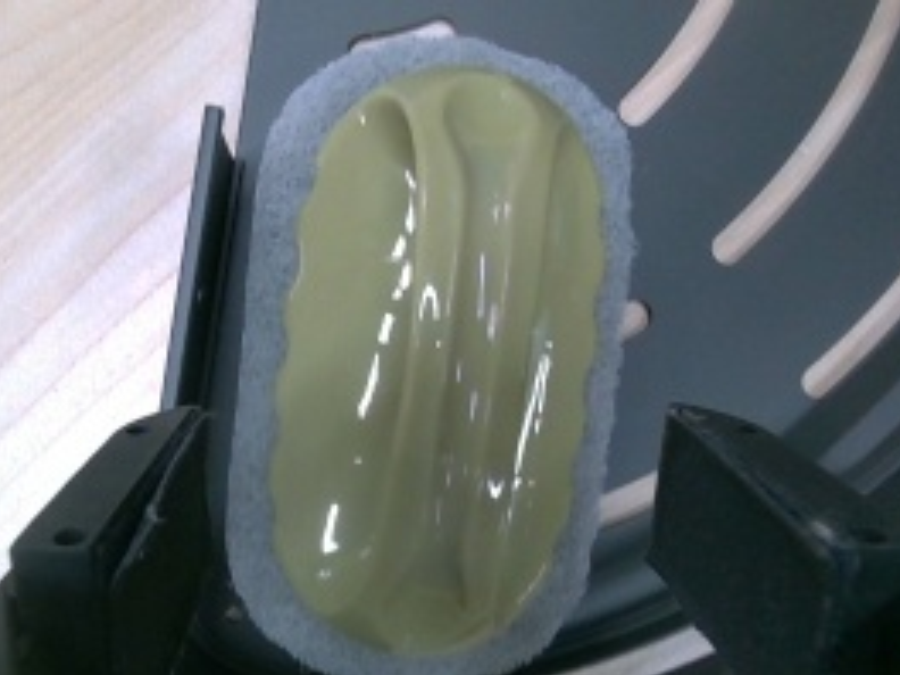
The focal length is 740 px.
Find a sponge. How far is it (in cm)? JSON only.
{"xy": [407, 598], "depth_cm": 14.2}
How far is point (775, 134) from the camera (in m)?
0.176
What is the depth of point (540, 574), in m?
0.151
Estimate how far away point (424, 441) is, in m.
0.136
